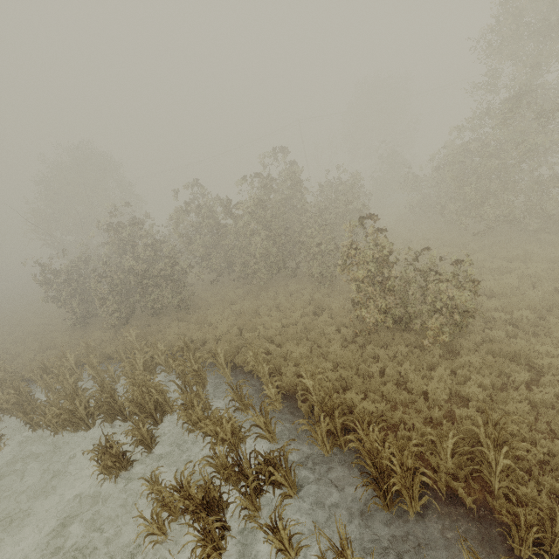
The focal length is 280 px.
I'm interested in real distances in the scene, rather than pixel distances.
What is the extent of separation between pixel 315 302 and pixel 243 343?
12.8 ft

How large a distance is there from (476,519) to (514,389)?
11.9ft

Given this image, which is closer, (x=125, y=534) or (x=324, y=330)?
(x=125, y=534)

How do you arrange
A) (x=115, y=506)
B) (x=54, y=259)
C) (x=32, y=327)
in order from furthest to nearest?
(x=54, y=259), (x=32, y=327), (x=115, y=506)

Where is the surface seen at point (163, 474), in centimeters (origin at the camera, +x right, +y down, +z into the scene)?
(-339, 571, 818)

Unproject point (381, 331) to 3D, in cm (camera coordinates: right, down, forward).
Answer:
(382, 195, 1050)

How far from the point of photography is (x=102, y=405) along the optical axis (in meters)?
9.95

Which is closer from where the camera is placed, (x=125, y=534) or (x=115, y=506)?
(x=125, y=534)

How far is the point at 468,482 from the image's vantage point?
5832mm

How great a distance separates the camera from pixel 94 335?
16.4 metres

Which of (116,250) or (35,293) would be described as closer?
(116,250)

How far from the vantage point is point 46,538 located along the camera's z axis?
24.7 ft

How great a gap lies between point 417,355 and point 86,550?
10.5m

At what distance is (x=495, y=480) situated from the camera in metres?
5.41

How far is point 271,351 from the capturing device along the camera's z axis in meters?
11.7

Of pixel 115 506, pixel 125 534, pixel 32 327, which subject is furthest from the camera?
pixel 32 327

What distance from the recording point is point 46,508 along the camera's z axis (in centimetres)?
830

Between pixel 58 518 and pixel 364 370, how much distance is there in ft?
32.5

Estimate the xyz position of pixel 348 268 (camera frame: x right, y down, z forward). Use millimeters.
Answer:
(2294, -361, 9234)

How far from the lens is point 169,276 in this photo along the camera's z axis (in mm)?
16250

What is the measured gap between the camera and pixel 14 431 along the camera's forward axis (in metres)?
11.7

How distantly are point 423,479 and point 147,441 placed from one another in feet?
25.0

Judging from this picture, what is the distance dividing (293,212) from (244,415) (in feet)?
41.1
